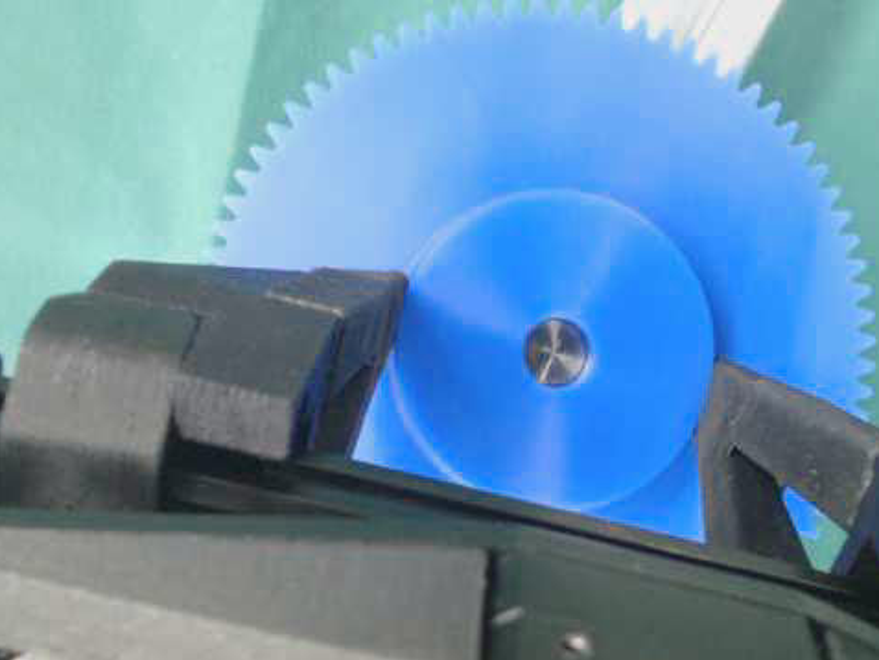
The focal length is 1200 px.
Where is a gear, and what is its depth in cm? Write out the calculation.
Location: (607, 225)
Endpoints: (400, 39), (695, 461)
Size in the image = √((695 - 400)² + (461 - 39)²) = 515 px
True size ≈ 7.6 cm
Depth = focal length × true size / size in the image = 1200 × 7.6 / 515 = 17.7 cm
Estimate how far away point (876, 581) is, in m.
0.136
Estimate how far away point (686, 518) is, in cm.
18.9
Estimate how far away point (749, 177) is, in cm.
17.9
